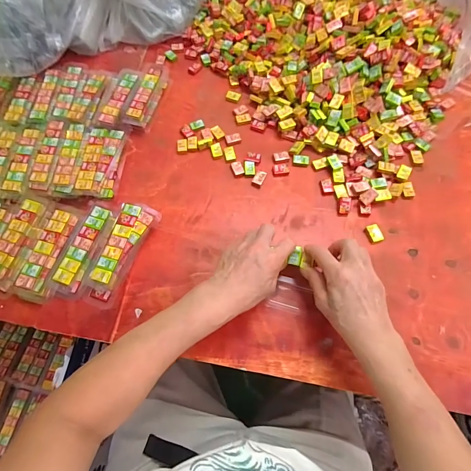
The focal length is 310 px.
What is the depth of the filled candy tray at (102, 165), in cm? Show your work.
Opposite edges: (107, 129), (89, 194)
Physical span ≈ 11.2 cm
Span in the image = √((107 − 89)² + (194 − 129)²) = 67 px
Depth = focal length × physical span / span in the image = 310 × 11.2 / 67 = 51.8 cm
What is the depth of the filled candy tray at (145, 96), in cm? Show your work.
Opposite edges: (160, 65), (132, 126)
Physical span ≈ 12.4 cm
Span in the image = √((160 − 132)² + (126 − 65)²) = 67 px
Depth = focal length × physical span / span in the image = 310 × 12.4 / 67 = 57.4 cm
